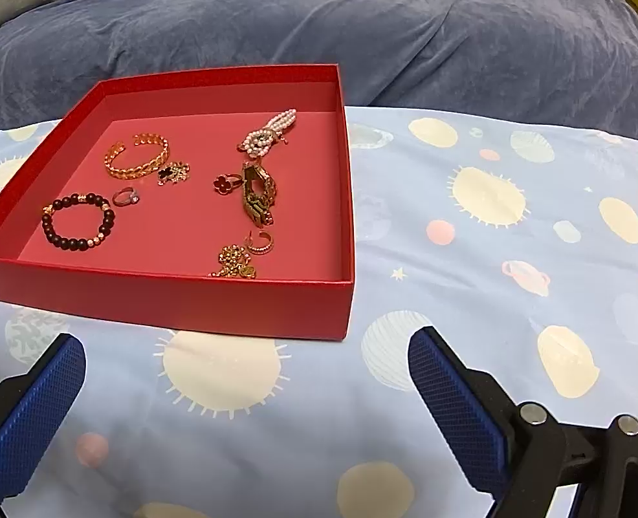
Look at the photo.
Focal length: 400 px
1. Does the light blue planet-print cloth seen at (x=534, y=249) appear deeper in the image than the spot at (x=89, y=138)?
nope
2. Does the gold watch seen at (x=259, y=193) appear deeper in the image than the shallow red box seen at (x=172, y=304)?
yep
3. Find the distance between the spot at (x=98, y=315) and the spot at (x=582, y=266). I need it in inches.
about 12.7 in
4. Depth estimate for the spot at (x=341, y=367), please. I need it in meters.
about 0.202 m
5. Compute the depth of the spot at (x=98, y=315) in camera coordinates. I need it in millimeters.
about 204 mm
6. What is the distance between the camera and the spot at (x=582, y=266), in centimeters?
about 24.5 cm
